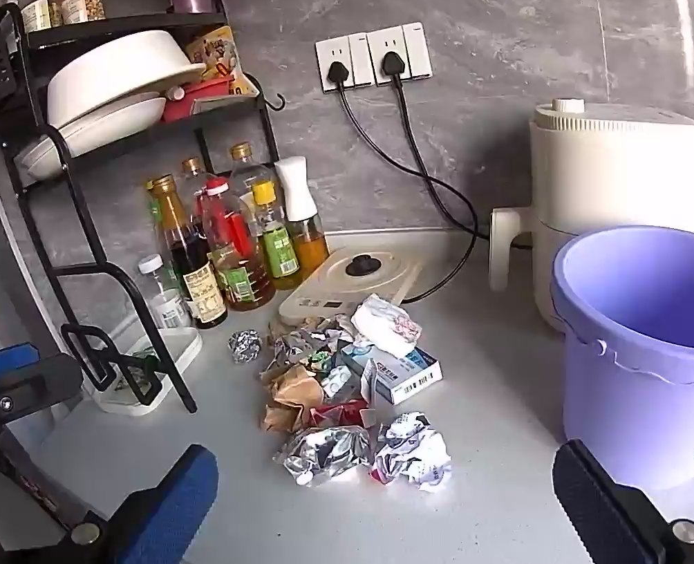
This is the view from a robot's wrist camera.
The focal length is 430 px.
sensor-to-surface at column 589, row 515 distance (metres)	0.076
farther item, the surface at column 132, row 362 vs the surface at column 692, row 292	surface at column 132, row 362
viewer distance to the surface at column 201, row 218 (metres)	0.649
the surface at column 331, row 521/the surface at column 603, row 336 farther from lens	surface at column 331, row 521
